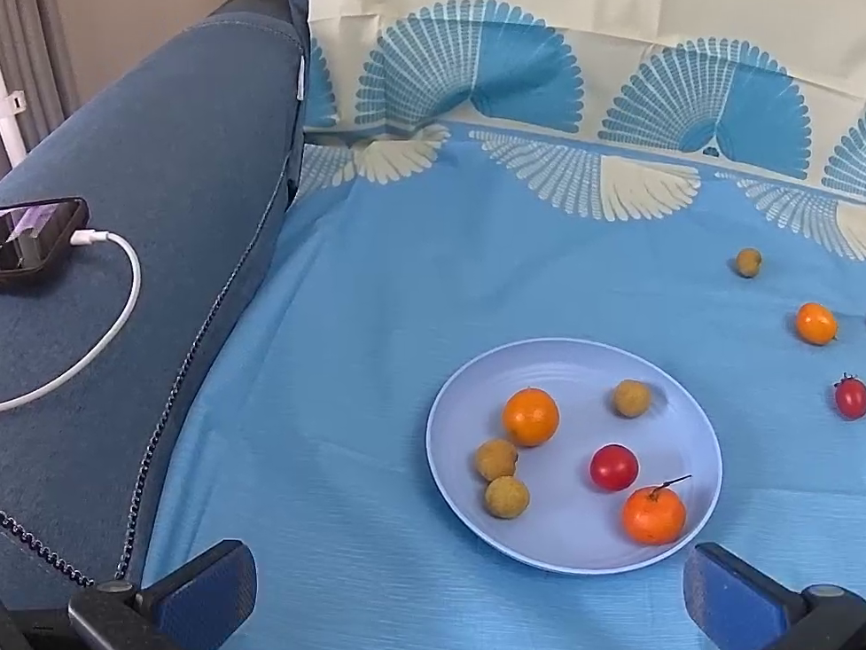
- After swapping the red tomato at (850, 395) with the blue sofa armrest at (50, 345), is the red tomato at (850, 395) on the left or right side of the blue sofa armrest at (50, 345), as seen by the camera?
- Left
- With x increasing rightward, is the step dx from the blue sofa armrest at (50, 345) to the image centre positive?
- Yes
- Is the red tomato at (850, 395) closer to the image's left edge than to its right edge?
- No
